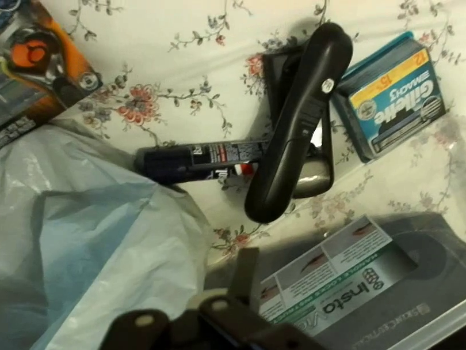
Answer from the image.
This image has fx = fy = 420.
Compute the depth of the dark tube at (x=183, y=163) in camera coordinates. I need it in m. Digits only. 0.402
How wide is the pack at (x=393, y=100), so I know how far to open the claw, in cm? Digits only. 10.0
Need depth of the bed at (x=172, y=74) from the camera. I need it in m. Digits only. 0.383
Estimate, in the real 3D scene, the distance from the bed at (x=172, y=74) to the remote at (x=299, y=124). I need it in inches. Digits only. 4.9
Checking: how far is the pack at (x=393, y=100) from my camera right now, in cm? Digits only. 41.3
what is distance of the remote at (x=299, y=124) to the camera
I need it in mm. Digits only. 390
